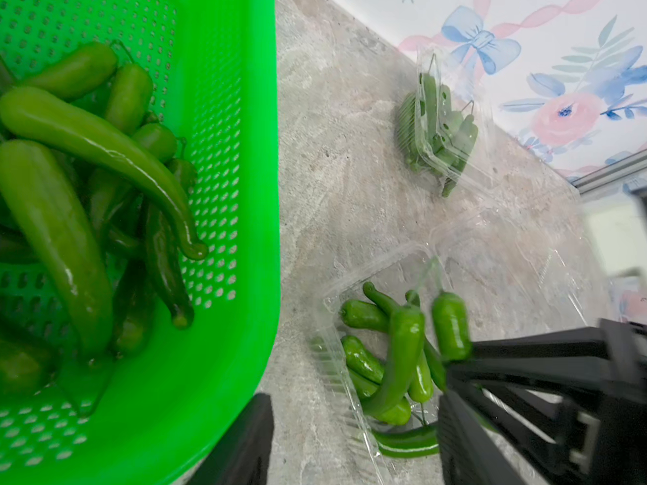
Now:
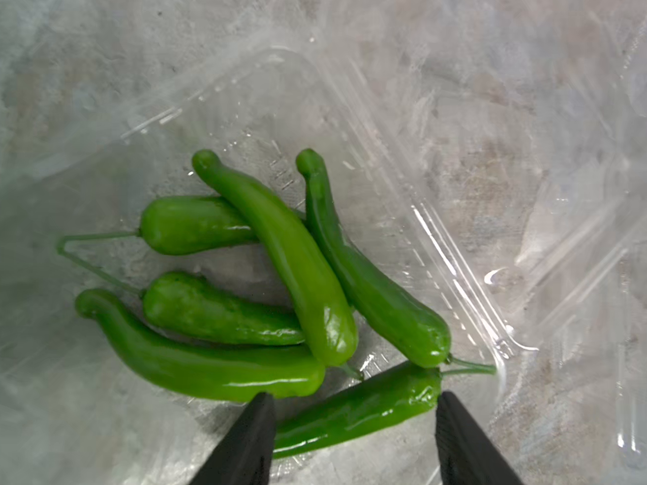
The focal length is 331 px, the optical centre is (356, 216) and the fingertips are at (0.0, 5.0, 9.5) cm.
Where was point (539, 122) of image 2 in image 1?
[499, 302]
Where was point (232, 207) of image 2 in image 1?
[387, 326]
